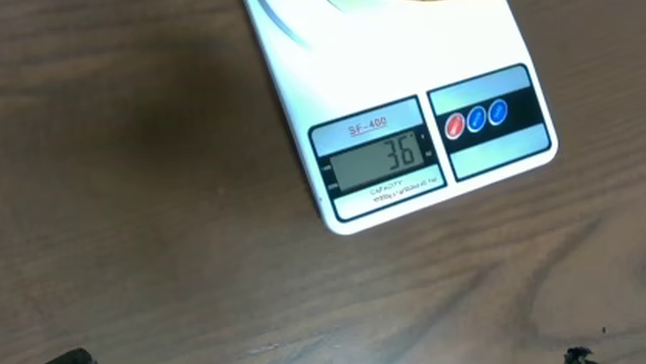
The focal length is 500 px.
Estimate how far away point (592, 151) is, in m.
0.322
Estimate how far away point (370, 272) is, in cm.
28.7
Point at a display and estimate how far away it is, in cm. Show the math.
Position in the image: (383, 158)
Endpoints: (334, 175), (418, 147)
Size in the image = √((418 - 334)² + (175 - 147)²) = 89 px
Real size ≈ 5.1 cm
Depth = focal length × real size / size in the image = 500 × 5.1 / 89 = 28.7 cm
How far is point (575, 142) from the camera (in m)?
0.321
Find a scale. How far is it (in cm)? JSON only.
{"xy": [413, 101], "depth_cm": 28.5}
